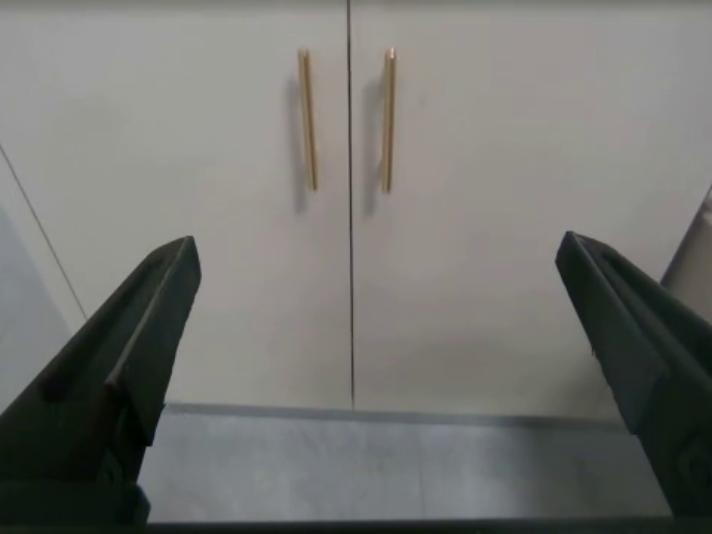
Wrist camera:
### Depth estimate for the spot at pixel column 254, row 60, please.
About 17.4 inches

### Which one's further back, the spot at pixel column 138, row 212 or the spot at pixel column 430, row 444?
The spot at pixel column 430, row 444

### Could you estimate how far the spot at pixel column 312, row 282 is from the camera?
About 24.5 inches

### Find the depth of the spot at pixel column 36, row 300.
About 24.4 inches

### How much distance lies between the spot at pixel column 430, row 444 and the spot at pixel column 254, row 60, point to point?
About 28.1 inches

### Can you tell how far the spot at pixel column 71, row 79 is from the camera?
About 18.0 inches

